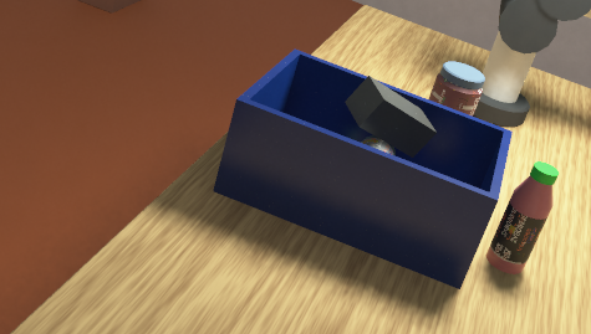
The bottle at pixel (523, 220) sits 92.3 cm from the camera.
The block at pixel (390, 117) sits 94.5 cm from the camera.
Point (503, 111) sits 132.3 cm from the camera.
Point (316, 287) sits 84.6 cm from the camera.
Point (258, 112) sits 89.3 cm from the camera.
Point (251, 251) sits 87.2 cm from the camera.
